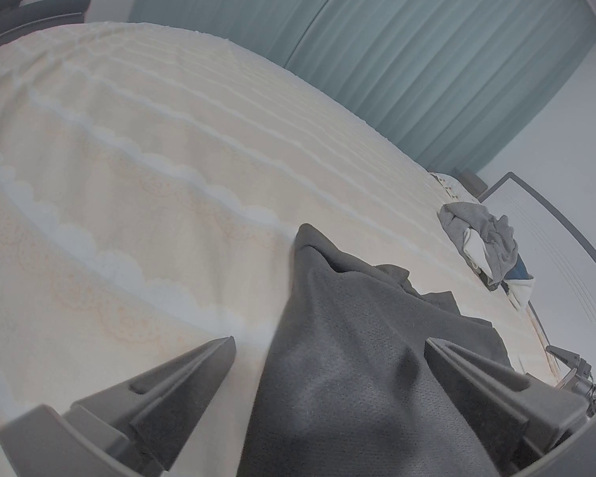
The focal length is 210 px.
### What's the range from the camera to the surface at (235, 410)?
about 0.067 meters

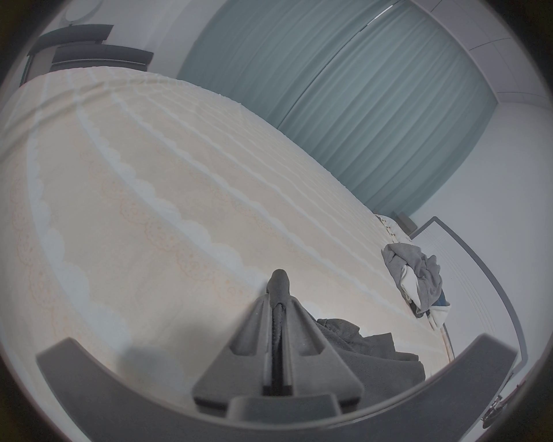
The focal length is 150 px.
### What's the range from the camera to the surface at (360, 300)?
about 0.169 meters

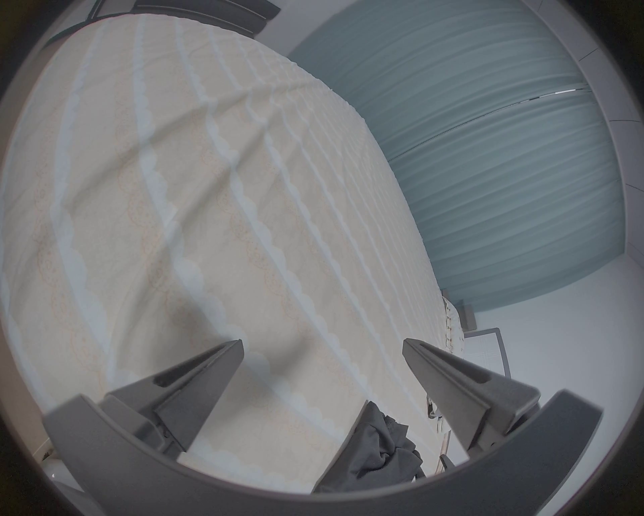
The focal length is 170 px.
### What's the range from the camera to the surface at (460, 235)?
about 1.252 meters

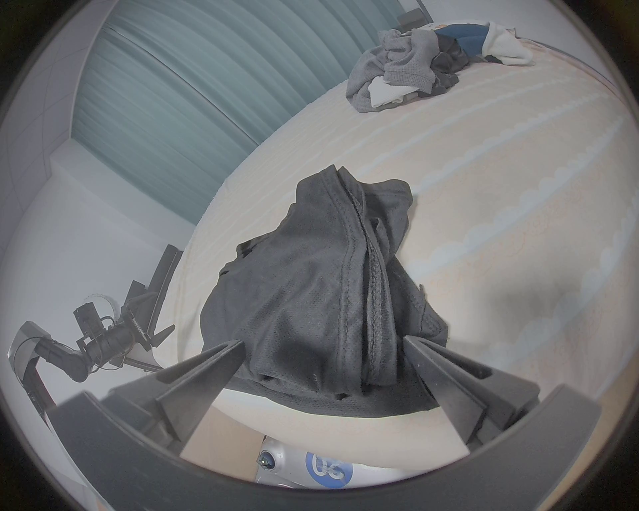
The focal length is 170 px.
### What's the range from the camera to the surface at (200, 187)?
about 1.726 meters

